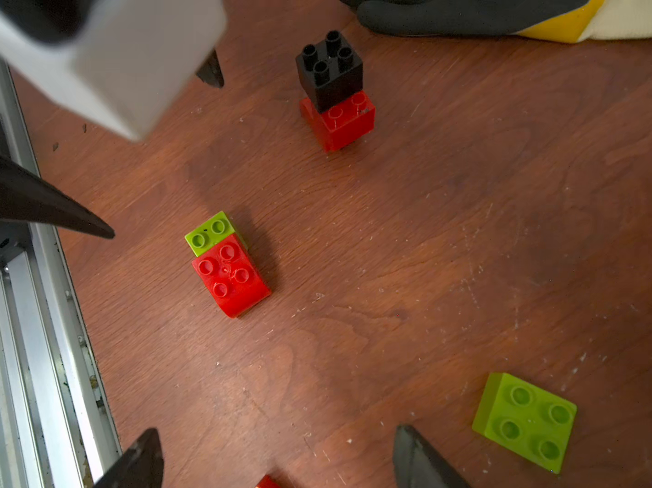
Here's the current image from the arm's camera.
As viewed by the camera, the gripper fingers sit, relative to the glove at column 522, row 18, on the left.
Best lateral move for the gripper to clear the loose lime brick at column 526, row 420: left.
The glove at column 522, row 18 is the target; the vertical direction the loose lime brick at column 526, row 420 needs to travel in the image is up.
